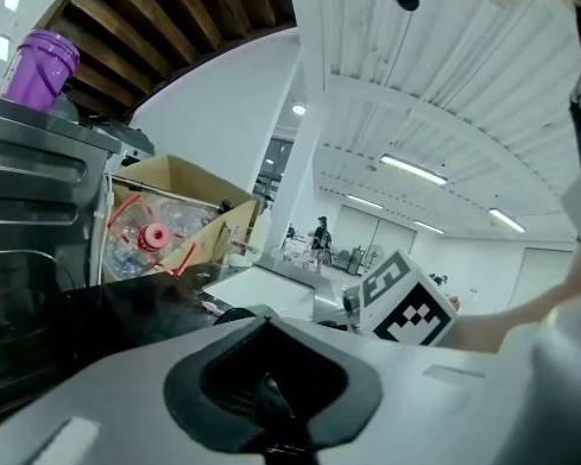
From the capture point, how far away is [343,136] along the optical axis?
312.6 cm

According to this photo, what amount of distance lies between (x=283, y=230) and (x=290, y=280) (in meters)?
1.348

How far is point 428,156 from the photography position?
101.54 inches

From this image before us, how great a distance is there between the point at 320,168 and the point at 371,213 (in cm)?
202.2

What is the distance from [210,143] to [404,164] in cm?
286.9

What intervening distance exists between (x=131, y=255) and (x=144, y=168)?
56.0 centimetres

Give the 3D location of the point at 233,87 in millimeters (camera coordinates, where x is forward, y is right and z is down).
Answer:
(1271, -472, -1283)

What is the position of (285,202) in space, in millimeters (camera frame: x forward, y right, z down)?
(2121, -55, -356)

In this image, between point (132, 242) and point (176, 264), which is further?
point (176, 264)

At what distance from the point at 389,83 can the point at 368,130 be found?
105.6 centimetres

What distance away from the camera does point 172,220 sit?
0.619 m

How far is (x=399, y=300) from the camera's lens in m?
0.121

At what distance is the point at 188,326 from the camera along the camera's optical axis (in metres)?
0.270

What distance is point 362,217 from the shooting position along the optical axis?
5216mm

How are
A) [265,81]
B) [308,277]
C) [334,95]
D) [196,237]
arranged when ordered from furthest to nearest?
[334,95] → [265,81] → [308,277] → [196,237]

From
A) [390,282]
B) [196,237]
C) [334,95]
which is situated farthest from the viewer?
[334,95]

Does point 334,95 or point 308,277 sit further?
point 334,95

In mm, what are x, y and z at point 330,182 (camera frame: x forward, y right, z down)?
(4964, 1153, -1410)

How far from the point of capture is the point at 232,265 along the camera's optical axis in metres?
0.690

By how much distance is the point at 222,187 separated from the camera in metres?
0.774

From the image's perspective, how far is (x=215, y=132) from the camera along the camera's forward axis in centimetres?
128.4

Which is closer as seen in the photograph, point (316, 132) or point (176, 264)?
point (176, 264)

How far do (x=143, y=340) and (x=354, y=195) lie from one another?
5.254 meters
